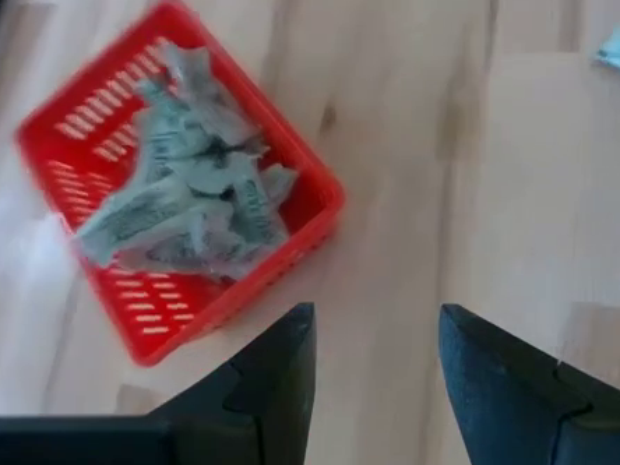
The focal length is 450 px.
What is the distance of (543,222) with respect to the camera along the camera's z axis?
207mm

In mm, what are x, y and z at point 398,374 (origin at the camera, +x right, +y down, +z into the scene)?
(42, 67, 210)

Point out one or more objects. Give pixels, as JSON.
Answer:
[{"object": "basket", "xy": [179, 324]}]

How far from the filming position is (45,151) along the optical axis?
0.816ft

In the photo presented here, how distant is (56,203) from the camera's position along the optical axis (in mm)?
224

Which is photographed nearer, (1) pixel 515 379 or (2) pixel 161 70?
(1) pixel 515 379

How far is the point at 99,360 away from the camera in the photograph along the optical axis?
0.852ft

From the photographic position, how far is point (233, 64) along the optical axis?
21.1 cm

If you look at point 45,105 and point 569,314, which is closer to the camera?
point 569,314

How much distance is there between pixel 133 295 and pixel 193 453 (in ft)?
0.627

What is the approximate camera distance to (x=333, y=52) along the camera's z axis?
0.265m

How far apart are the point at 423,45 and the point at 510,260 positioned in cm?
12.8

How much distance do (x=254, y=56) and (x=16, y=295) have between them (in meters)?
0.209

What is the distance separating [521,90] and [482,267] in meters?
0.095

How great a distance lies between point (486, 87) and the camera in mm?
232

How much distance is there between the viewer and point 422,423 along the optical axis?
7.92 inches

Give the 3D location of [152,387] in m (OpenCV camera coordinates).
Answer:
(-0.084, 0.084, 0.246)

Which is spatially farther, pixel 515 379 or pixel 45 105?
pixel 45 105
